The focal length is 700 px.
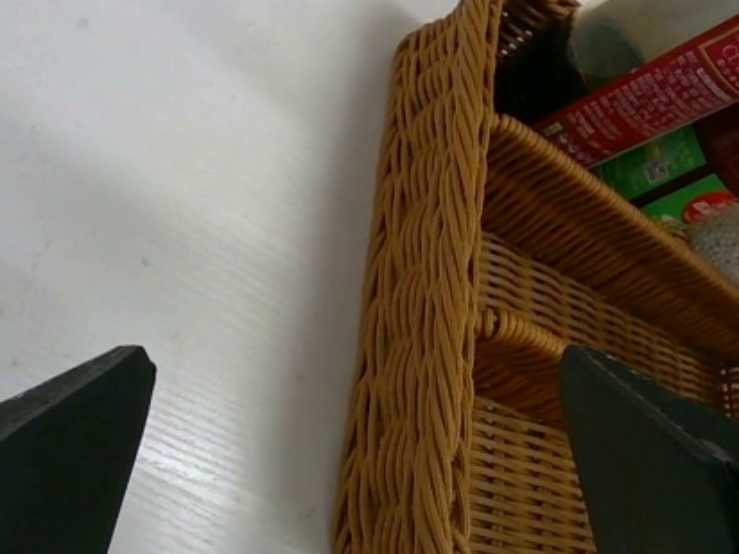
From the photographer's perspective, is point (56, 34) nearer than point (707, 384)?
Yes

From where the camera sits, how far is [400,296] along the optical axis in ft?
0.83

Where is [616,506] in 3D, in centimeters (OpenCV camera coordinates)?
(4.1, 3.8, 11.6)

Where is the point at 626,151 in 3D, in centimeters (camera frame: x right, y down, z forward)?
(11.5, -5.6, 31.2)

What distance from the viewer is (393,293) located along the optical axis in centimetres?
25.7

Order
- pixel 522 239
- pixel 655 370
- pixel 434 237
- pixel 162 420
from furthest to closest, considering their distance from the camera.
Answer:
pixel 655 370, pixel 522 239, pixel 434 237, pixel 162 420

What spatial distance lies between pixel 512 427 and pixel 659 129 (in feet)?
0.45

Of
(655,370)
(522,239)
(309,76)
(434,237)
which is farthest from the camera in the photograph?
(655,370)

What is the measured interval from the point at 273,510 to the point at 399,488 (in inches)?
1.73

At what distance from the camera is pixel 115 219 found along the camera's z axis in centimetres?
22.6

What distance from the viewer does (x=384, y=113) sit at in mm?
322

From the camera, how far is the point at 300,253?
268 millimetres

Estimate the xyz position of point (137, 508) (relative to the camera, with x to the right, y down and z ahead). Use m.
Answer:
(-0.068, 0.067, 0.202)

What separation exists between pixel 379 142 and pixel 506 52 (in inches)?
3.19

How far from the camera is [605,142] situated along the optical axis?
291 millimetres

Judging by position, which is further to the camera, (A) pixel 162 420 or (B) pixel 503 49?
(B) pixel 503 49

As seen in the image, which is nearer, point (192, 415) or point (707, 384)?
point (192, 415)

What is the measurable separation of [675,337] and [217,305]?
0.28m

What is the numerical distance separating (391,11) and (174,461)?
24.4 cm

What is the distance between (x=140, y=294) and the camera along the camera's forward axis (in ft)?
0.73

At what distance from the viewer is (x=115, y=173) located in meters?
0.23

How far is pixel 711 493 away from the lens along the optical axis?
0.08 meters

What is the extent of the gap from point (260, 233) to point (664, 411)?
182 millimetres
